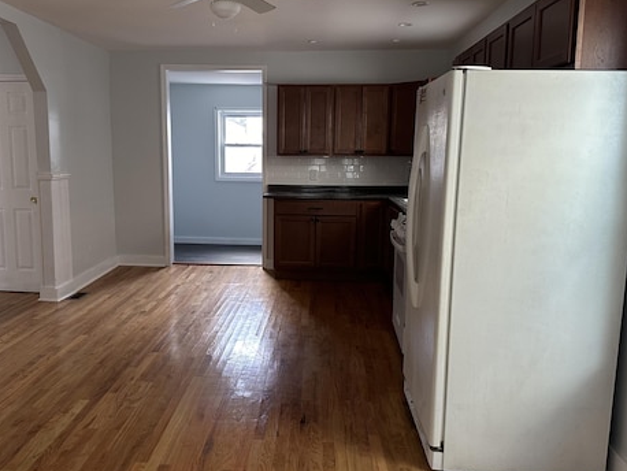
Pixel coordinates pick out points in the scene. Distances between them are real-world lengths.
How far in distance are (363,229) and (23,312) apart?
3.29m

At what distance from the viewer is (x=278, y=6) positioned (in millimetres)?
4208

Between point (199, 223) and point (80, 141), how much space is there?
10.1 feet

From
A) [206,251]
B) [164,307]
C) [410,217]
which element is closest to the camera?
[410,217]

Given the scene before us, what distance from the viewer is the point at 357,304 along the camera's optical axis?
5.22 metres

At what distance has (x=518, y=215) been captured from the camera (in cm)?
234

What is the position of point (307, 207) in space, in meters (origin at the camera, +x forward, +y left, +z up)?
(6.03, 0.07, 0.29)

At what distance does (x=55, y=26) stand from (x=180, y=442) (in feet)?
13.1

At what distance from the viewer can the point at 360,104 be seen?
610 cm

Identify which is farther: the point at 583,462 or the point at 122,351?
the point at 122,351

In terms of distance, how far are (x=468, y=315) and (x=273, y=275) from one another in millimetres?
4081

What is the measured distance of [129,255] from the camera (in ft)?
21.9

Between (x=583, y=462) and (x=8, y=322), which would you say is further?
(x=8, y=322)

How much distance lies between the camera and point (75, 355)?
375 cm

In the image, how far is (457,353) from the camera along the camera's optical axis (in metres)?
2.43

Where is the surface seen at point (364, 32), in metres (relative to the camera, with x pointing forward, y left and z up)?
(5.27, -0.46, 1.83)

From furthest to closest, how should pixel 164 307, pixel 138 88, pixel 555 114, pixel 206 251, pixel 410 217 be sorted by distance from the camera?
pixel 206 251
pixel 138 88
pixel 164 307
pixel 410 217
pixel 555 114

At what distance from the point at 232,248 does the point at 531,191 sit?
6175 millimetres

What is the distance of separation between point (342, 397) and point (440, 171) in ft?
4.78

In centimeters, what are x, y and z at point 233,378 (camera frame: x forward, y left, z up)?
(344, 48, -86)

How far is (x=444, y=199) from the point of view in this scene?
2.36m

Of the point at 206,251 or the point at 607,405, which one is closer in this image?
the point at 607,405

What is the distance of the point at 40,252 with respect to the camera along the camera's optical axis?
5115 millimetres
